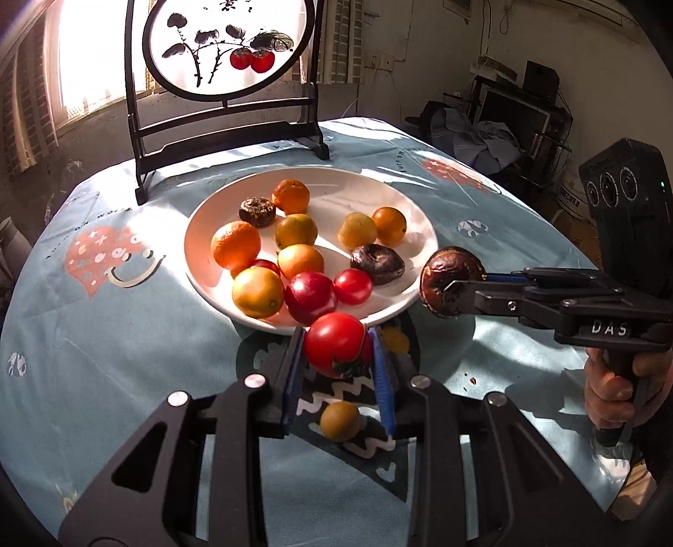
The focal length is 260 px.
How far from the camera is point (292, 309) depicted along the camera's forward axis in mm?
176

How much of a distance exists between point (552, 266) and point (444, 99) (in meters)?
1.385

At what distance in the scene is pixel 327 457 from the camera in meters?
0.133

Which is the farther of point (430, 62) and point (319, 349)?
point (430, 62)

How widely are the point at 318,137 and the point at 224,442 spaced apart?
1.648 feet

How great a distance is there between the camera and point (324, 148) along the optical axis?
459 mm

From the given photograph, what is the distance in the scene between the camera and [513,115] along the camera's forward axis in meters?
1.007

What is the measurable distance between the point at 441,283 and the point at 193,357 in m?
0.182

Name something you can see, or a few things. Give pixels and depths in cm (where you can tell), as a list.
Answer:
- light blue patterned cloth (105, 337)
- dark brown wrinkled fruit (450, 280): 13.3 cm
- red tomato (335, 343): 10.6 cm
- white plate (404, 202): 30.2 cm
- small yellow-green fruit (340, 421): 13.5 cm
- cluttered shelf (517, 105): 96.1 cm

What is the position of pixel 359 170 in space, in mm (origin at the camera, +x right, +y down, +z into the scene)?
(39, -163, 415)

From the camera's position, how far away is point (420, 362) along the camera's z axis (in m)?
0.188

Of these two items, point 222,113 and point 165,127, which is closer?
point 165,127

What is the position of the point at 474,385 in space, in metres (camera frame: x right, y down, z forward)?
(0.111, 0.096, 0.172)

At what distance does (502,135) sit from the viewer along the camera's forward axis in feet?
3.295

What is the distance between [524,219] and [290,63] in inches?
19.57

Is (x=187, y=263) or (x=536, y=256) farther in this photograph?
(x=536, y=256)

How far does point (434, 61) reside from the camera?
1.042 metres

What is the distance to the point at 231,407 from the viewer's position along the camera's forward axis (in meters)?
0.064
